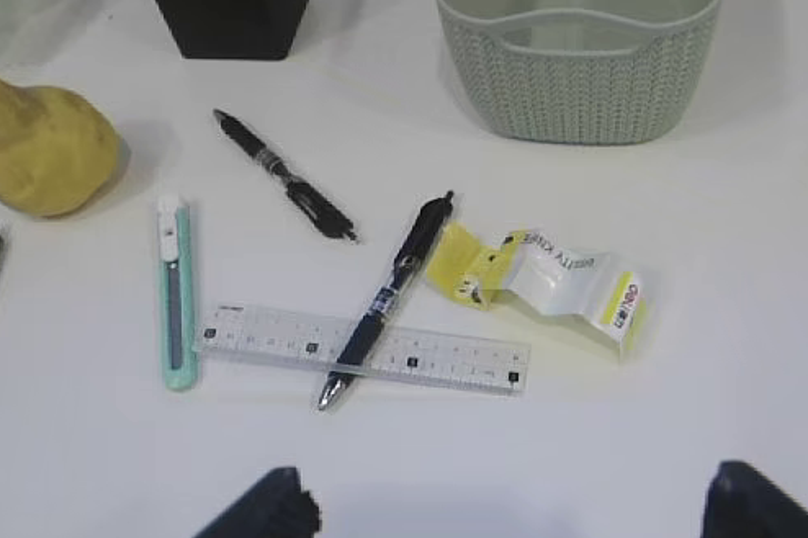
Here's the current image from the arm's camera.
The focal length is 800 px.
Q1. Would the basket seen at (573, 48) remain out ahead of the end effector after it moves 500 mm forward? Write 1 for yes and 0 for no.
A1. 0

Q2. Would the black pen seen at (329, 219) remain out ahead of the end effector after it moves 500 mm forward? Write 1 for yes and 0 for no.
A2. 0

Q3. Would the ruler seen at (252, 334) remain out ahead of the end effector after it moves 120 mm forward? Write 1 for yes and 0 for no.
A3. 1

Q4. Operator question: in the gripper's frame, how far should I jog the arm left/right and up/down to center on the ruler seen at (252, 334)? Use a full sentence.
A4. The sideways and vertical offset from the gripper's axis to the ruler seen at (252, 334) is 11.7 cm to the left and 9.7 cm down.

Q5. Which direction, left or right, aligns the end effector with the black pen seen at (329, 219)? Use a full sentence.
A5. In the photo, the black pen seen at (329, 219) is found to the left of the gripper.

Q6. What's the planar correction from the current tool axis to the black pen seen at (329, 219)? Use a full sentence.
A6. Aligning the claw with the black pen seen at (329, 219) in the tool frame takes 8.9 cm to the left and 6.1 cm down.

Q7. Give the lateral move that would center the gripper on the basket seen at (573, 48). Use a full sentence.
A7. I need to move sideways to line up with the basket seen at (573, 48), and the move is 4.4 cm to the right.

